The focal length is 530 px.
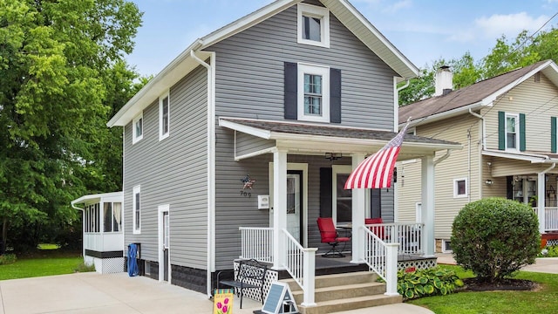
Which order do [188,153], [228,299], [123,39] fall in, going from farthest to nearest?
[123,39] → [188,153] → [228,299]

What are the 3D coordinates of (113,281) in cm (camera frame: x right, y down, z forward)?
(-465, 350, 1498)

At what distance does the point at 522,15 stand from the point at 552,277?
34191mm

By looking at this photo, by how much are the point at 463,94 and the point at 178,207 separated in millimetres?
13101

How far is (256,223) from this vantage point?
11484 mm

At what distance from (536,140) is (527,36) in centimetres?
2069

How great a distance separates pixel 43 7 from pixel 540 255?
73.5 ft

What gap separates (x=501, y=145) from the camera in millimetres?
19109

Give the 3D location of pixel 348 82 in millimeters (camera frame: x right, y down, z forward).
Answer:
(1687, -1814, 12953)

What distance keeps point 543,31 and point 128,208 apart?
3290cm

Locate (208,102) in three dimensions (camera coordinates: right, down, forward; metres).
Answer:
(-1.50, -1.16, 11.35)

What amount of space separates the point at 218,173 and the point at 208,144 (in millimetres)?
641

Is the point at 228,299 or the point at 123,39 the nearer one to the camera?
the point at 228,299

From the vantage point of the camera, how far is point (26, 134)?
22.1 metres

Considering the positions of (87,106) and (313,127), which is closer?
(313,127)

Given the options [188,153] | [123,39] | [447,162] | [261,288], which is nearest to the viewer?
[261,288]

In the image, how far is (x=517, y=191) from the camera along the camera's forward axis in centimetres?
1966

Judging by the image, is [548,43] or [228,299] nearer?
[228,299]

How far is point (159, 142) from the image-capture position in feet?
49.0

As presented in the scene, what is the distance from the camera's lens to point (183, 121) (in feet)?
42.7

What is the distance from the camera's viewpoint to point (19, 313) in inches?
390

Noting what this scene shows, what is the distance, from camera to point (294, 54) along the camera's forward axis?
12.3 m

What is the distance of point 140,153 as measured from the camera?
56.2 feet
